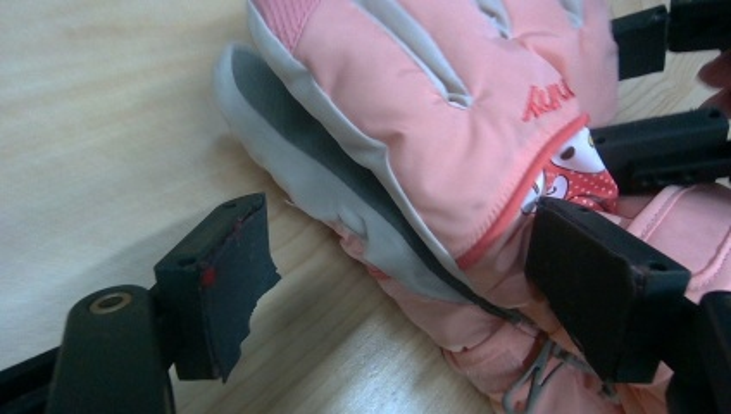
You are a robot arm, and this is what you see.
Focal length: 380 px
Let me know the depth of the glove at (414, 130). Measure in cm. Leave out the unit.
9.1
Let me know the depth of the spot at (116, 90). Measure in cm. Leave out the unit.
13.3
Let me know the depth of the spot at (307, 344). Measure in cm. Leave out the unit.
12.3
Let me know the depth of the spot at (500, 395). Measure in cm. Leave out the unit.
12.6
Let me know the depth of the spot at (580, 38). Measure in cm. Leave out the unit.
11.5
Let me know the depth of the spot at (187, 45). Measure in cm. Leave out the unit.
14.9
